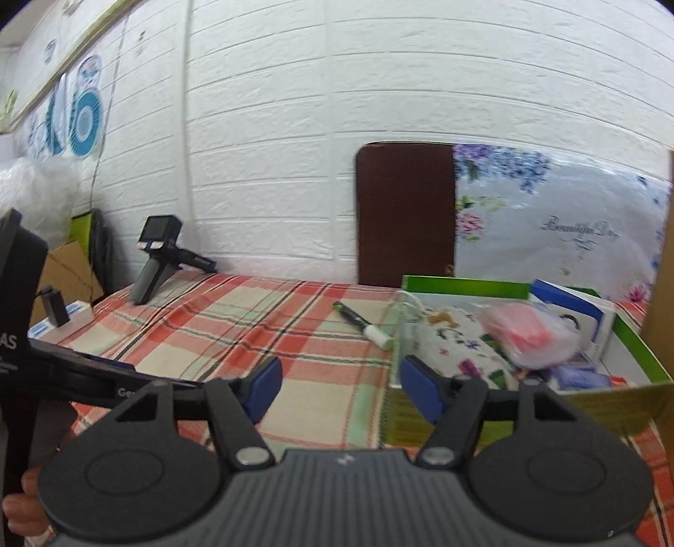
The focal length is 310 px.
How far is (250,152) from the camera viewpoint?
0.533m

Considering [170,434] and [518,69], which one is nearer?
[170,434]

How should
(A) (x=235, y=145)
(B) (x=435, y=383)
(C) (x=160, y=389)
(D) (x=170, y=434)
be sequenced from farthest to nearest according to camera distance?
(A) (x=235, y=145)
(B) (x=435, y=383)
(C) (x=160, y=389)
(D) (x=170, y=434)

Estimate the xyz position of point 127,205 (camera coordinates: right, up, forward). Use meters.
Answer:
(-0.565, 0.218, 0.648)

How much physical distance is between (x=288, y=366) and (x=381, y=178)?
32.9 centimetres

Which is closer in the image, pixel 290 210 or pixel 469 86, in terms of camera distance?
pixel 469 86

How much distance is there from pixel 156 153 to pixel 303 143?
1.218 feet

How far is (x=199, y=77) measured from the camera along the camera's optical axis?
0.489 m

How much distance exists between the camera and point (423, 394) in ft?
0.358

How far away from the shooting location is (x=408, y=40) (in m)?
0.394

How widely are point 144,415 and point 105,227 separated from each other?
0.909m

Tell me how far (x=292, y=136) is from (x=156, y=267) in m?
0.350

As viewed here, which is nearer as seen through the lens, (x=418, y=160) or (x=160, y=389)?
(x=160, y=389)

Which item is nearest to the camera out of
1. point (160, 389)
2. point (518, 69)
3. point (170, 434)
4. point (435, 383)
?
point (170, 434)

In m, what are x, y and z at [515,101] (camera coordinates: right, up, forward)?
(0.281, 0.313, 0.393)

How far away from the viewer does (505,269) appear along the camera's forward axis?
1.580ft

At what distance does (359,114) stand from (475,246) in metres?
0.293

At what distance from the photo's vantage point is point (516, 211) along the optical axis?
441 mm

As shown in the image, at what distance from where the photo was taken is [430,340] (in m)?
0.270

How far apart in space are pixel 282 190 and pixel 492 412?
1.772 feet

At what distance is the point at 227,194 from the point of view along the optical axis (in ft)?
1.892

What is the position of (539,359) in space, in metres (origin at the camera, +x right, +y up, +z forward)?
(0.173, -0.062, 0.237)

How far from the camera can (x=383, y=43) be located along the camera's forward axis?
0.406 metres
